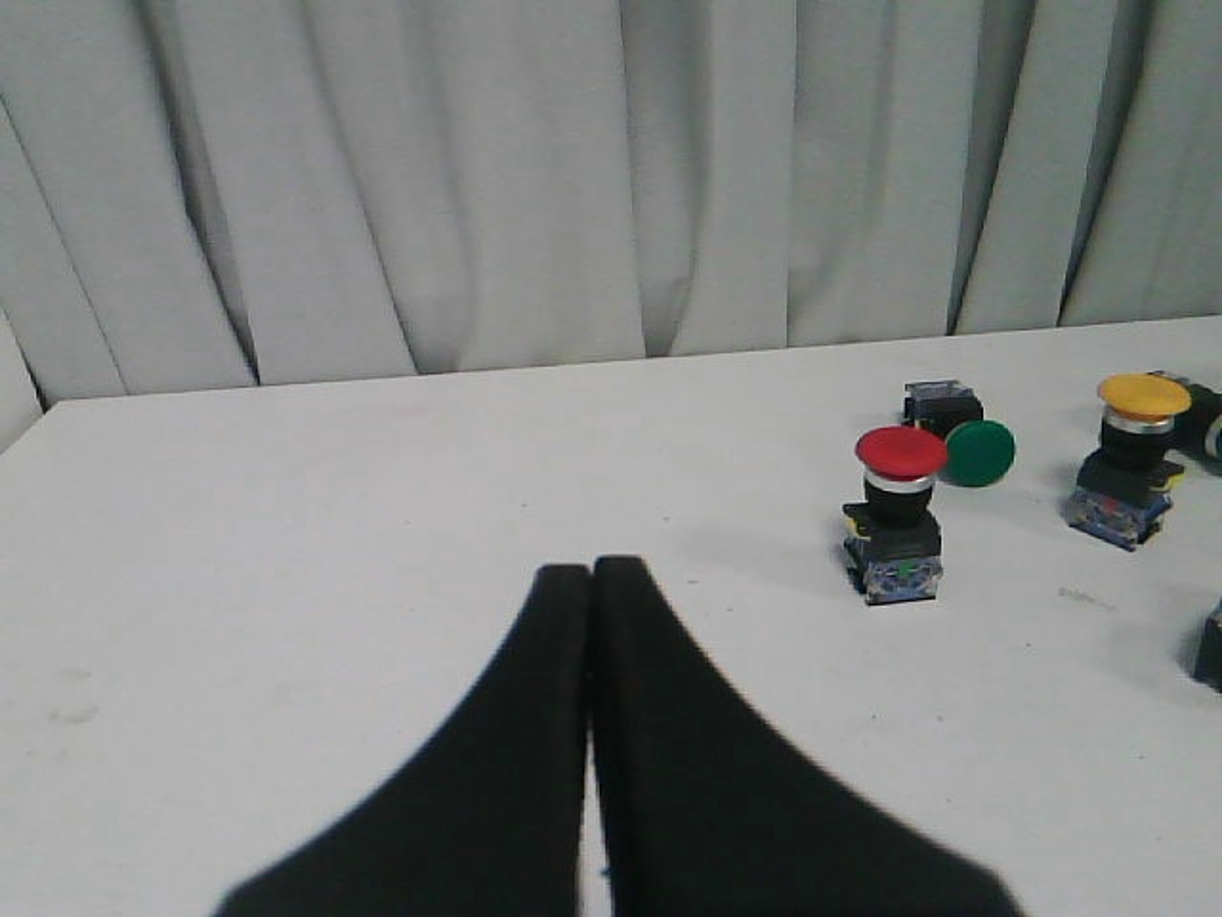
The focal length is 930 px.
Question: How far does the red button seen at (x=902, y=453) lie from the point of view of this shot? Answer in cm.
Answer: Close to 40.7 cm.

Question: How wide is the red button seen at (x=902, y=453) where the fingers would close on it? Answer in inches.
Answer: 1.5 in or so.

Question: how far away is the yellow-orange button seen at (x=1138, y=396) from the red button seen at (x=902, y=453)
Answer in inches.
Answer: I get 4.9 in.

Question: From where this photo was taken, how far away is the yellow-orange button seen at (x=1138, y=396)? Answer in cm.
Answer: Looks like 43.6 cm.

